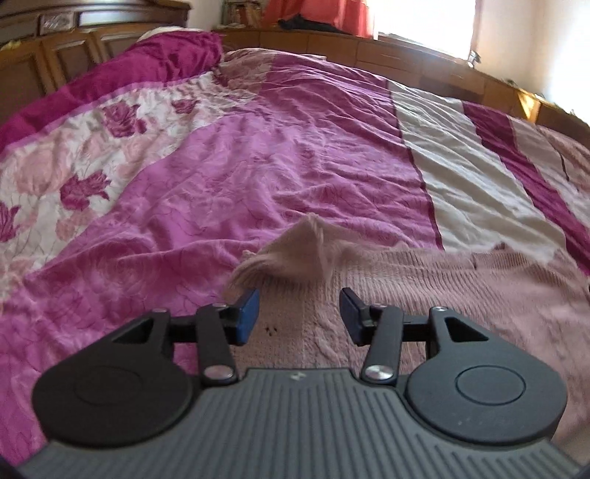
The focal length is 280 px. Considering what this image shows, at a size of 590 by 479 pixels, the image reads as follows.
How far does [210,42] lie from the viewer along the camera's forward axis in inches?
36.00

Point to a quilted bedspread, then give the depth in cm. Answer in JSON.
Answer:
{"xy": [258, 147], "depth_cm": 44.4}

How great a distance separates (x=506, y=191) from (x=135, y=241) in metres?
0.64

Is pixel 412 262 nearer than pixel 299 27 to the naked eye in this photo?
Yes

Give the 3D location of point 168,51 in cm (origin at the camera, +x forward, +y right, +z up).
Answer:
(71.3, -43.9, 59.4)

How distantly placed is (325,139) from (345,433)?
1.740 feet

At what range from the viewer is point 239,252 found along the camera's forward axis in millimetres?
242

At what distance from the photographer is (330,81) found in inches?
28.40

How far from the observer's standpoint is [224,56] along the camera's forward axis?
100.6 cm

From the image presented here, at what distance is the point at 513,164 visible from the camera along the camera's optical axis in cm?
53.8

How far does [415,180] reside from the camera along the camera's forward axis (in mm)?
405

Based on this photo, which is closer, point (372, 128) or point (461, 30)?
point (372, 128)

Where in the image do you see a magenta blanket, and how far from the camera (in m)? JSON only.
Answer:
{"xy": [166, 55], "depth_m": 0.702}

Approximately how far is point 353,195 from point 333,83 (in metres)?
0.51

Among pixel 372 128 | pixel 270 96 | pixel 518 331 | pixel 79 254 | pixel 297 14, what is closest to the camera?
pixel 518 331

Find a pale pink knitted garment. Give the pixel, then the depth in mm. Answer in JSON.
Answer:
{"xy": [424, 287], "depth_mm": 229}

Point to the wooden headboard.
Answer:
[44,70]

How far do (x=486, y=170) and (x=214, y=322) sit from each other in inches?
24.59

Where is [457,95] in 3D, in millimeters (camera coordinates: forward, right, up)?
(1837, 1345, 1114)

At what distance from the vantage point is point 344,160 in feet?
1.46

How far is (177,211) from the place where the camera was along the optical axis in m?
0.29
